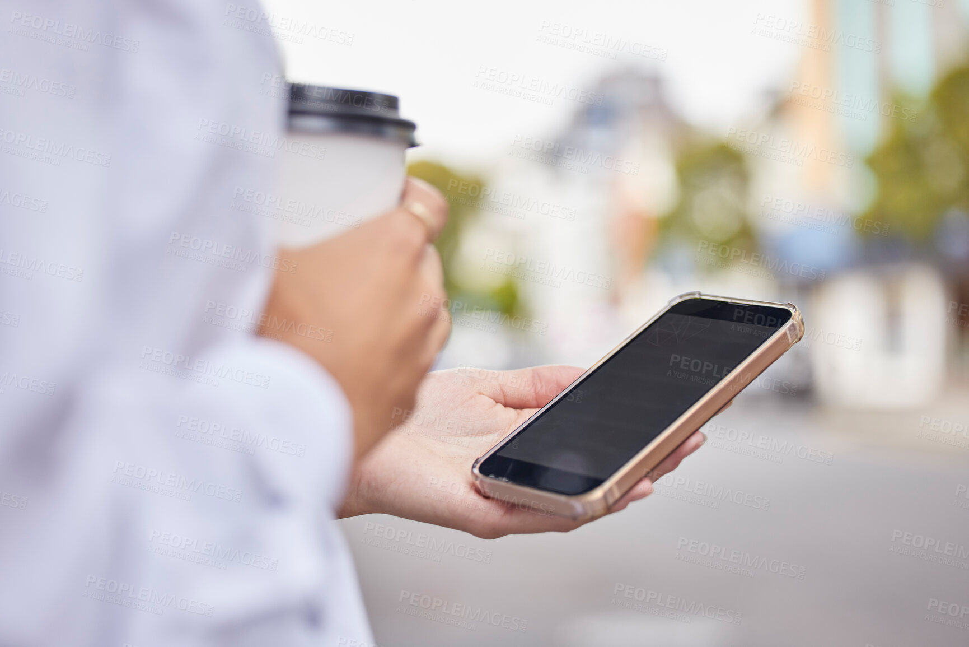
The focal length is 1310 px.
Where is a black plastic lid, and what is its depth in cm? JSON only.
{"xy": [348, 112], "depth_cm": 65.9}
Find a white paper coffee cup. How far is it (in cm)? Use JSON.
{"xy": [340, 161], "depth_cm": 66.7}
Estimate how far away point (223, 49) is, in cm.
56.8
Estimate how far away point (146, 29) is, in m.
0.562
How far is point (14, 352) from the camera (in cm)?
53.3
